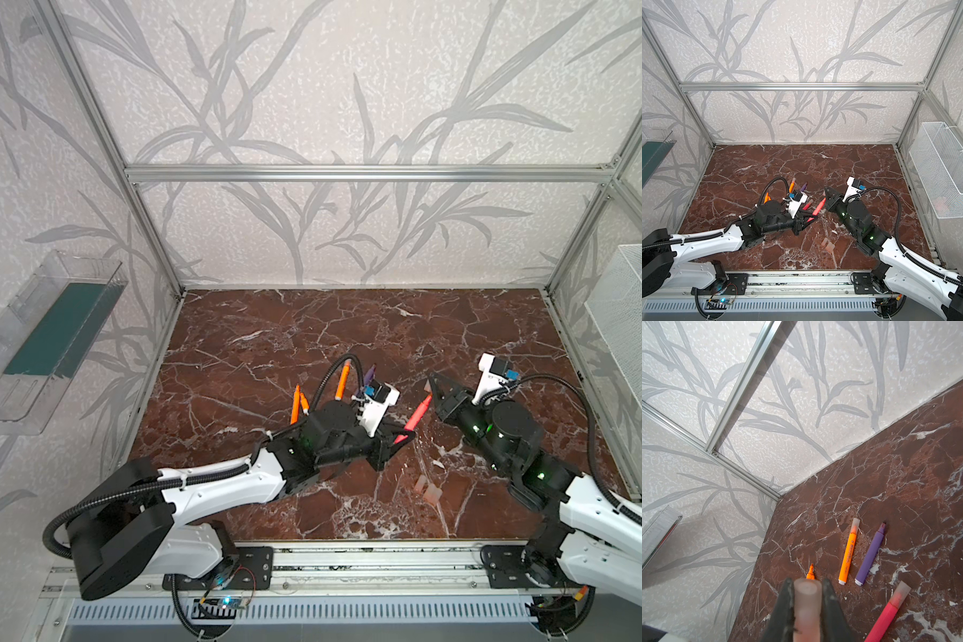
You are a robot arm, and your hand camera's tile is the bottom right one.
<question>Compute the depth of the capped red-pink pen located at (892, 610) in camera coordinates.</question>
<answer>approximately 262 mm</answer>
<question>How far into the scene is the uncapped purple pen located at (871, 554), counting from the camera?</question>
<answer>approximately 336 mm</answer>
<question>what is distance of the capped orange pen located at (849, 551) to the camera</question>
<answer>approximately 378 mm</answer>
